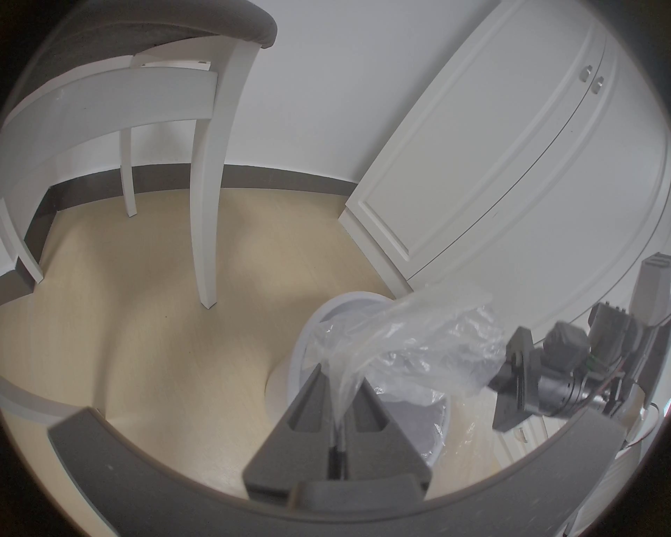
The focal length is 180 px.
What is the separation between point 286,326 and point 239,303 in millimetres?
119

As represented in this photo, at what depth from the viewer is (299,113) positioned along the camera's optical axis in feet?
1.590

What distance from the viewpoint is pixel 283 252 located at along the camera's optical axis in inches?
20.79

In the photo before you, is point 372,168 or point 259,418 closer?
point 259,418

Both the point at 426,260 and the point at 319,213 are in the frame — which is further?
the point at 319,213

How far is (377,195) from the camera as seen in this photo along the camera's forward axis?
623 millimetres

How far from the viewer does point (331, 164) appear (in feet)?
2.514

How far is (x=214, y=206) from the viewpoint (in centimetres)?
17.9

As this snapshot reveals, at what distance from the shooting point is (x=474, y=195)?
1.317 ft

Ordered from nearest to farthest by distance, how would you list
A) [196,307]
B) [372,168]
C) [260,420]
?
[260,420], [196,307], [372,168]

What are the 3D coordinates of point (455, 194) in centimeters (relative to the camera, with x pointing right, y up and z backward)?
(34.8, 21.7, -43.7)

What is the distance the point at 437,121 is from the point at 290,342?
29.26 inches

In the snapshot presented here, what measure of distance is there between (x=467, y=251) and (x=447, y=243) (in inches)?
2.47

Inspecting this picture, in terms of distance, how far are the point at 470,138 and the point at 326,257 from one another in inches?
22.93

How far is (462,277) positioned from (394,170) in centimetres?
41.2

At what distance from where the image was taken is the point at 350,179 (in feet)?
3.042

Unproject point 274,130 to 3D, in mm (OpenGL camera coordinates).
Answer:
(-205, 466, -494)

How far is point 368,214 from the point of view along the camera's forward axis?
66.4 cm

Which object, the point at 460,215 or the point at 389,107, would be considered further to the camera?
the point at 389,107

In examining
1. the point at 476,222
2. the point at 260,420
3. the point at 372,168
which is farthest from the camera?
the point at 372,168

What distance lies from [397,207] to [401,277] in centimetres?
24.6

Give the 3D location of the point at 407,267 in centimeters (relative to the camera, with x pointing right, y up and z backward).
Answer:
(25.1, 0.6, -59.8)

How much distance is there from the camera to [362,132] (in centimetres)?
68.2
